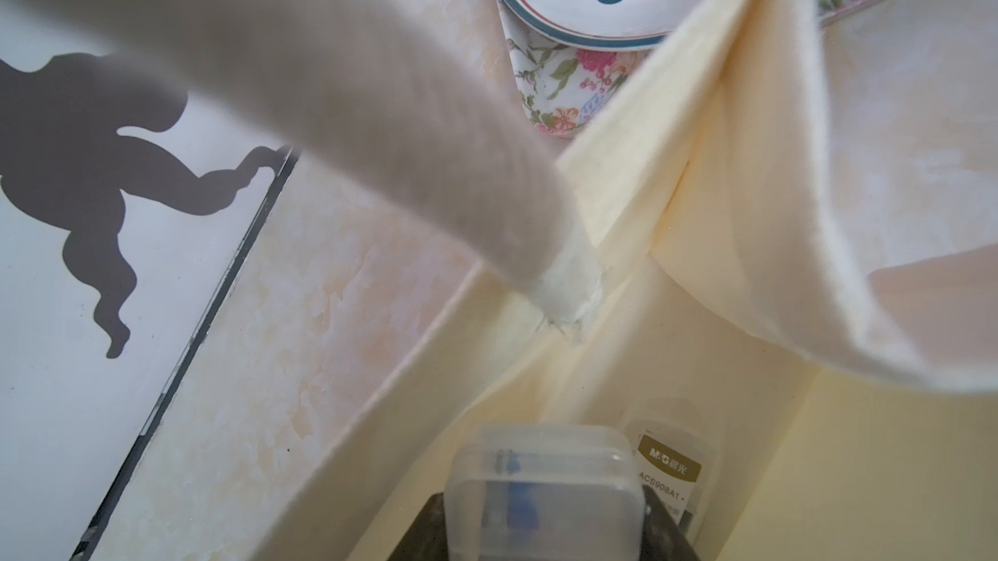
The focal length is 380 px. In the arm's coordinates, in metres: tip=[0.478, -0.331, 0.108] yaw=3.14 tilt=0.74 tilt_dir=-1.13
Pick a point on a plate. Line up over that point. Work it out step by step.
Plate: pixel (599, 10)
Going straight down, the gripper lands at: (534, 515)
Offset right in the image ≈ 0.009 m
Offset up in the image ≈ 0.207 m
Image right, in the arm's axes = (cos(yaw), sin(yaw)) = (cos(3.14), sin(3.14)) = (-1.000, 0.002)
Image up, in the arm's axes = (-sin(yaw), cos(yaw)) = (-0.002, -1.000)
Move = offset right * image right + offset up * image up = 0.009 * (-1.000, 0.002) + 0.207 * (-0.002, -1.000) = (-0.009, -0.207) m
Goal = tip + move = (0.478, -0.331) + (-0.009, -0.207) = (0.469, -0.538) m
Length of the move = sqrt((-0.009)^2 + (-0.207)^2) = 0.207 m
Lined up before moving (within 0.02 m)? 0.207 >= 0.02, so no
